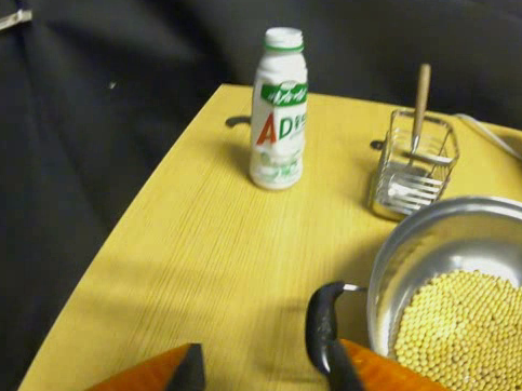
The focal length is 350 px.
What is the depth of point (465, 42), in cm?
58.2
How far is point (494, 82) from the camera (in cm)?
62.9
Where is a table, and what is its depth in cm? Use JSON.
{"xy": [212, 248], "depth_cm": 33.4}
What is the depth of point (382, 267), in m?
0.254
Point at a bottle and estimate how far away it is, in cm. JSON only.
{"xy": [279, 108], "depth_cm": 33.2}
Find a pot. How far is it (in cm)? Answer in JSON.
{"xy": [504, 304], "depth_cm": 28.0}
